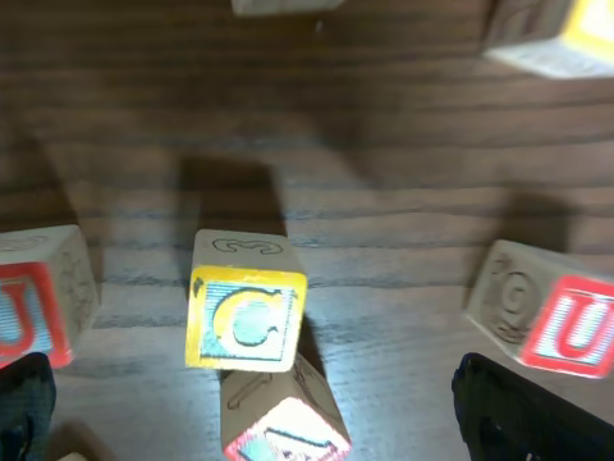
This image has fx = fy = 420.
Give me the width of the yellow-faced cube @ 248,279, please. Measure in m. About 0.029 meters, judging by the image.
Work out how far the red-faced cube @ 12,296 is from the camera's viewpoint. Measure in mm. Looks like 101 millimeters.
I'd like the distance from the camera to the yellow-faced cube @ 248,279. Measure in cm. Depth: 10.5 centimeters.
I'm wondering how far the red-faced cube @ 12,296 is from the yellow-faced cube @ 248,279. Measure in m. roughly 0.058 meters
